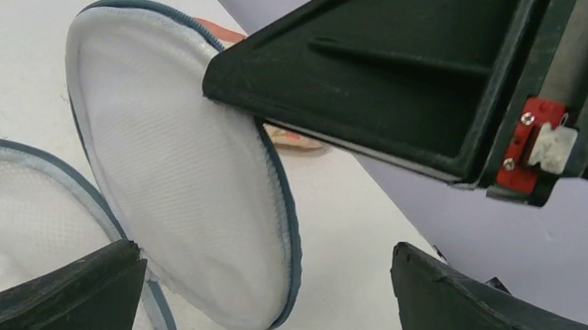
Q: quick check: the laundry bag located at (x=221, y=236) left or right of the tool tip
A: Left for the laundry bag located at (x=221, y=236).
